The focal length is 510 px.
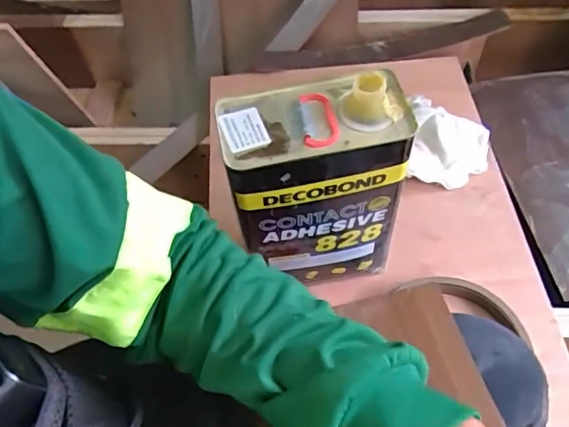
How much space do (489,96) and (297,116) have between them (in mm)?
461

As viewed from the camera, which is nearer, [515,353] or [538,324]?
[515,353]

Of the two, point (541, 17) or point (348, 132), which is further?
point (541, 17)

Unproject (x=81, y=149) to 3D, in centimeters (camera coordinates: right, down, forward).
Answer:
(-11.9, -3.7, 30.7)

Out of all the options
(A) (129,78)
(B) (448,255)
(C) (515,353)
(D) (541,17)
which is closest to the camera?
(C) (515,353)

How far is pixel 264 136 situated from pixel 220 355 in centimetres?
20.4

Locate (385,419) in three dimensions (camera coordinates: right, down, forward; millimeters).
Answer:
(51, 103, 252)

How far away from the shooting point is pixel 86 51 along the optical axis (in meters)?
1.028

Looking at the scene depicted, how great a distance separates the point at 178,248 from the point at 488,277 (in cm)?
42.6

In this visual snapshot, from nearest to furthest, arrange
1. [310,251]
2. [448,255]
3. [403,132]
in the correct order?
[403,132], [310,251], [448,255]

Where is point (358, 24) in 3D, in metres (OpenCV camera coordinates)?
(0.135, -0.340, 0.936)

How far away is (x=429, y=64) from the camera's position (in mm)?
813

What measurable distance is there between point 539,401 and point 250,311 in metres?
0.246

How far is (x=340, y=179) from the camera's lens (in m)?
0.450

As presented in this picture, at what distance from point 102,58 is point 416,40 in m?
0.601

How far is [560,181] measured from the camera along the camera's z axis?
0.685m

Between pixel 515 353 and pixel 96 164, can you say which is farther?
pixel 515 353

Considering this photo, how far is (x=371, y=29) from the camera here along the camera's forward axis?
932 millimetres

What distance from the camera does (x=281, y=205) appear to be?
1.520 ft

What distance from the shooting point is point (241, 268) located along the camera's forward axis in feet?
1.076

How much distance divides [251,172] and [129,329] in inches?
6.31

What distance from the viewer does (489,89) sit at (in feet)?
2.569

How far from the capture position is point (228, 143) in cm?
43.5
